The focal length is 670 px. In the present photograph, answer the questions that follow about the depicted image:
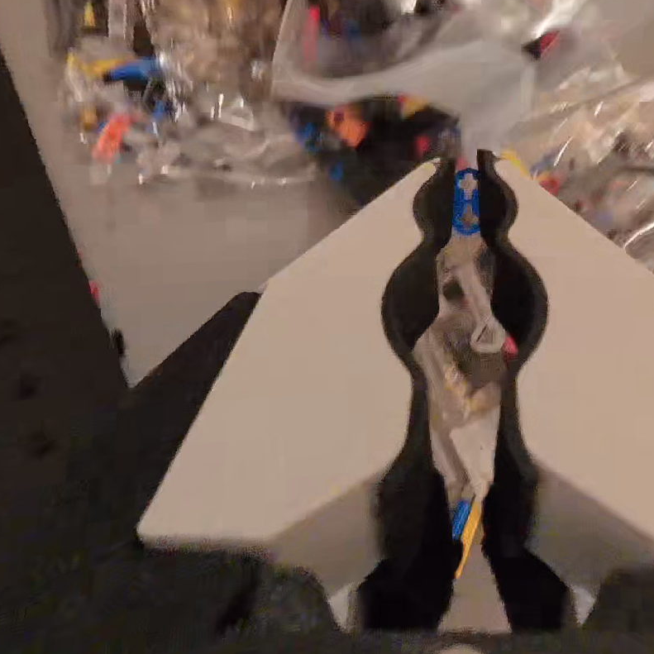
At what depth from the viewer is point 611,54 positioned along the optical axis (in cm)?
28.5

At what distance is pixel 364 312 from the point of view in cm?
9.2

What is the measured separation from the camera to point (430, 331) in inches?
10.78

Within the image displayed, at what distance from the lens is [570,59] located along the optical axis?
0.912 feet

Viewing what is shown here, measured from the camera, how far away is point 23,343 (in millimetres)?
275

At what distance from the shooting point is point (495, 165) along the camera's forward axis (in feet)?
0.391

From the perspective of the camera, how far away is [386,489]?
7.2cm

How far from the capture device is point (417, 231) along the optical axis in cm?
10.6

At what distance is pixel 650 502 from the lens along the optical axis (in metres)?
0.065
